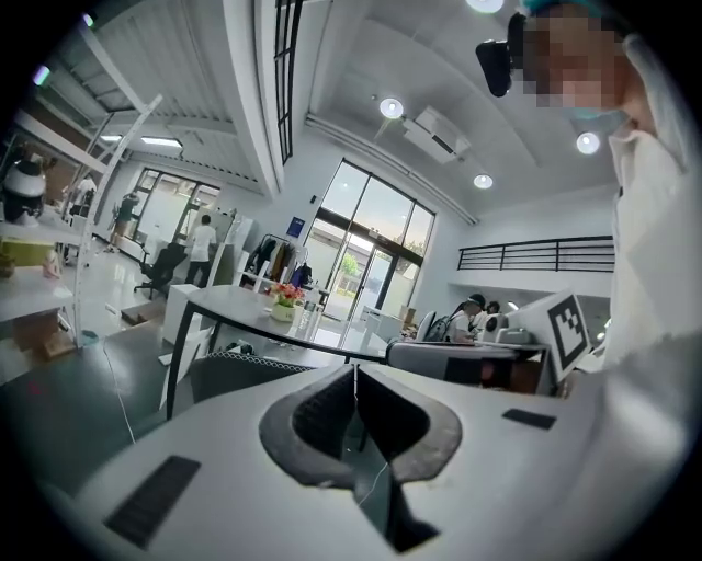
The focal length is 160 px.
In the depth comparison of the spot at pixel (294, 138) and the spot at pixel (285, 385), the closer one is the spot at pixel (285, 385).
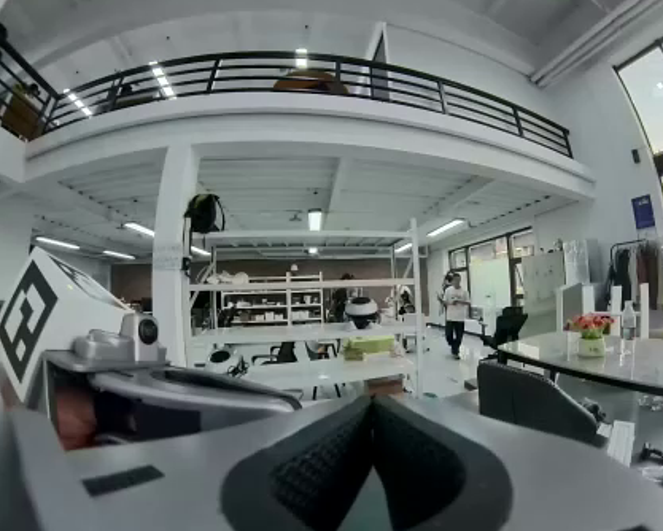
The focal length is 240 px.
In the depth comparison of the spot at pixel (236, 72) and the spot at pixel (465, 209), the closer one is the spot at pixel (236, 72).
